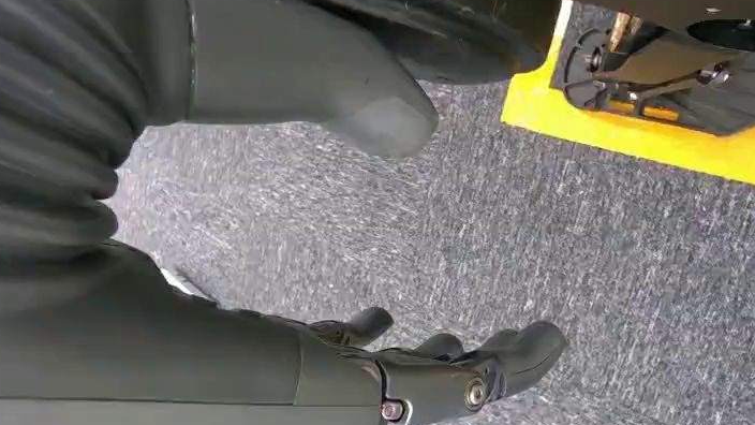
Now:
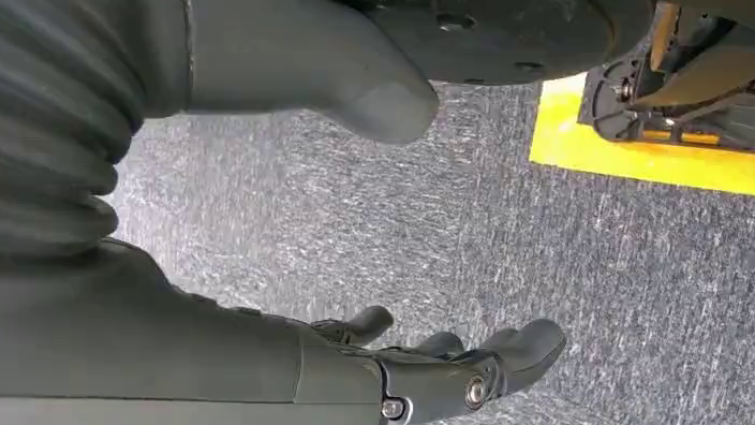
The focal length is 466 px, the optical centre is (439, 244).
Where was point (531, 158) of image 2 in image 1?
[503, 118]
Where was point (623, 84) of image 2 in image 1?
[594, 53]
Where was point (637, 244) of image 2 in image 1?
[594, 210]
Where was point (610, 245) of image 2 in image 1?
[570, 209]
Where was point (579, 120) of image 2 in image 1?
[551, 85]
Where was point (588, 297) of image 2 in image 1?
[544, 257]
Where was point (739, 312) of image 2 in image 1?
[678, 281]
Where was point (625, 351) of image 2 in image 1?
[574, 309]
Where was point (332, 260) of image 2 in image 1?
[304, 205]
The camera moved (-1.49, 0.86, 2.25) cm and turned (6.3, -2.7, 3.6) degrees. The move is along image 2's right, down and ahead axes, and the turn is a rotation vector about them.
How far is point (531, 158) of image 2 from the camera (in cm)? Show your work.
In image 1: (503, 118)
Lens distortion: small
Without the rotation = (503, 118) rotated by (-6.3, 2.7, -3.6) degrees = (517, 167)
Shift in x = 517 - 531 = -14 px
Pixels from centre = 517 - 439 = 78 px
Depth = (focal length × move right - pixels from centre × move ahead) / shift = (466 × (-1.49) - 78 × 2.25) / (-14) = (-694.34 - 175.5) / (-14) = -869.84 / (-14) = 62.1 cm
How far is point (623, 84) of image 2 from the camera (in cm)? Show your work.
In image 1: (594, 53)
Lens distortion: small
Without the rotation = (594, 53) rotated by (-6.3, 2.7, -3.6) degrees = (602, 98)
Shift in x = 602 - 623 = -21 px
Pixels from centre = 602 - 439 = 163 px
Depth = (focal length × move right - pixels from centre × move ahead) / shift = (466 × (-1.49) - 163 × 2.25) / (-21) = (-694.34 - 366.75) / (-21) = -1061.09 / (-21) = 50.5 cm
